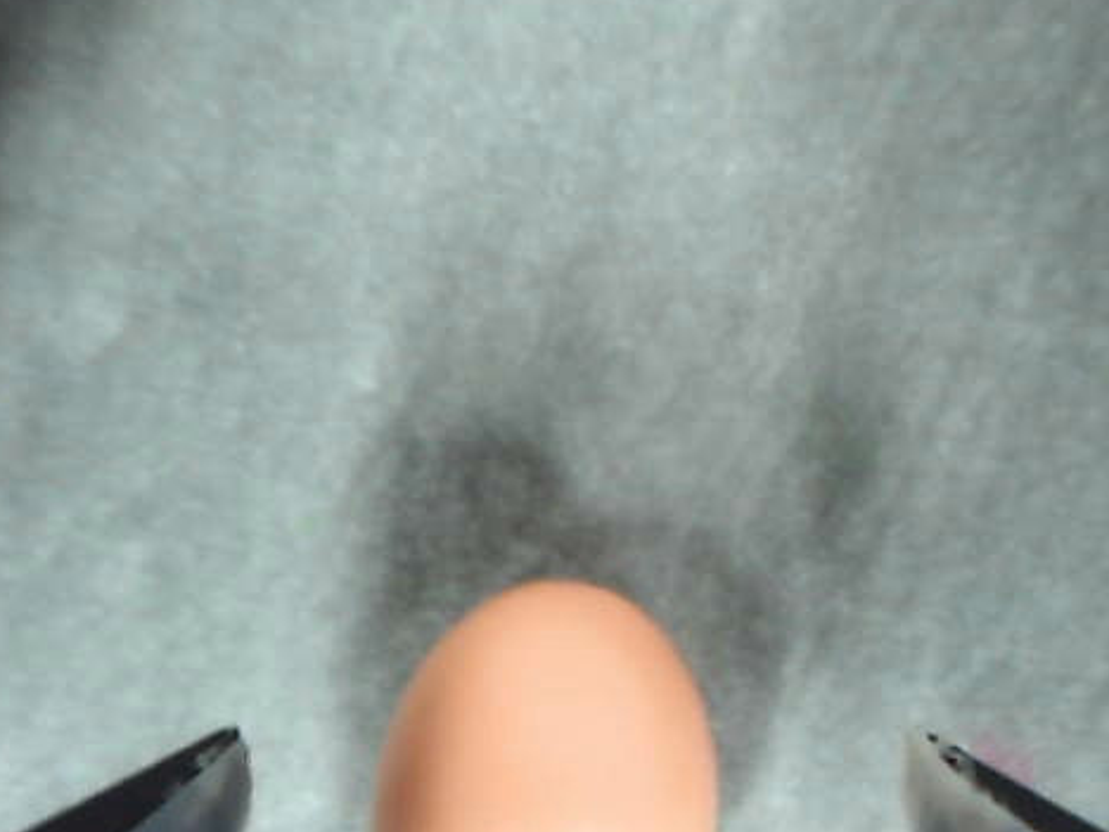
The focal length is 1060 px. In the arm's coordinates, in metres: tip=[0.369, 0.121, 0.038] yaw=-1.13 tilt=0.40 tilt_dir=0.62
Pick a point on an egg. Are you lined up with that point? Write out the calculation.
Egg: pixel (548, 802)
Spot straight below the gripper: (596, 757)
Offset right in the image ≈ -0.004 m
Offset up in the image ≈ -0.004 m
Image right, in the arm's axes = (cos(yaw), sin(yaw)) = (cos(-1.13), sin(-1.13)) = (0.427, -0.904)
Image up, in the arm's axes = (-sin(yaw), cos(yaw)) = (0.904, 0.427)
Move = offset right × image right + offset up × image up = -0.004 × (0.427, -0.904) + (-0.004) × (0.904, 0.427) = (-0.005, 0.002) m
Target = tip + move = (0.369, 0.121) + (-0.005, 0.002) = (0.364, 0.123) m
Distance to move = √((-0.005)² + 0.002²) = 0.005 m
Lined up (within 0.02 m)? 0.005 < 0.02, so yes
